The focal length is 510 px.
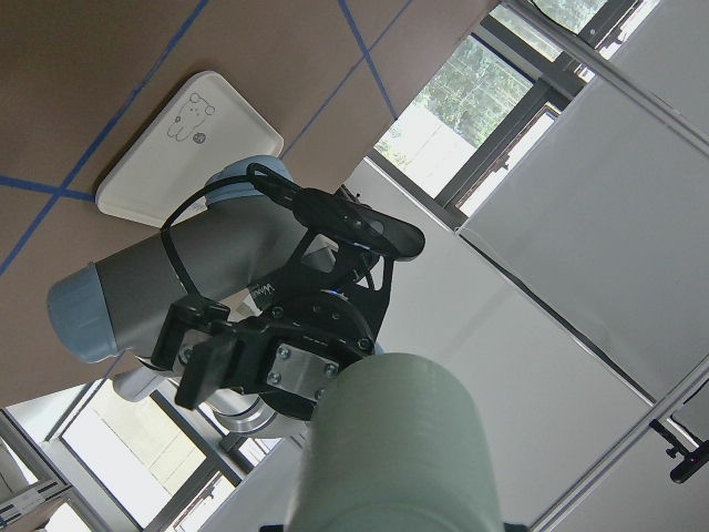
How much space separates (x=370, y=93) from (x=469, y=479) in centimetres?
97.2

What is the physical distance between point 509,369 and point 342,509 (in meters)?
2.30

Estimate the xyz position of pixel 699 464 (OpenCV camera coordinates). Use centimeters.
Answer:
(73.8, 42.1, 109.2)

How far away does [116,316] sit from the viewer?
414 mm

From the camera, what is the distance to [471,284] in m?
2.34

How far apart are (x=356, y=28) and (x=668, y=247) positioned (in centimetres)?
189.3

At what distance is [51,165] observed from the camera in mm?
534

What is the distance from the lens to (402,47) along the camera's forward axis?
3.259ft

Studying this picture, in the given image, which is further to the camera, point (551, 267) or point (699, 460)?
point (551, 267)

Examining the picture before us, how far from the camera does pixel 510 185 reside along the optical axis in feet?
7.54

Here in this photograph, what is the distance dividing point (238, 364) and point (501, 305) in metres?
2.17

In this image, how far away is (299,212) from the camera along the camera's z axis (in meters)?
0.35

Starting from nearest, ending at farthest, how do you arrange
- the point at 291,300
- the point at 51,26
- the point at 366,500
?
the point at 366,500 → the point at 291,300 → the point at 51,26

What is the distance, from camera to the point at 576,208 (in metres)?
2.23

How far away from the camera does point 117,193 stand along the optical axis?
64.3cm

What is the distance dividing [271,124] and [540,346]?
71.96 inches

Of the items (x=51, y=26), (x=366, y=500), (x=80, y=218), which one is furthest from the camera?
(x=80, y=218)

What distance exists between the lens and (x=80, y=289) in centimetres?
41.3

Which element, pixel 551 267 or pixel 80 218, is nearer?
pixel 80 218

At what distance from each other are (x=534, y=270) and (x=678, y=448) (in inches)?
48.13

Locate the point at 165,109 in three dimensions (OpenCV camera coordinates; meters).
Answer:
(-0.220, -0.185, 0.599)

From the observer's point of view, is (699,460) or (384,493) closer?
(384,493)

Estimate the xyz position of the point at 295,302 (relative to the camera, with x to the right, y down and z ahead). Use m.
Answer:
(-0.040, 0.023, 0.349)
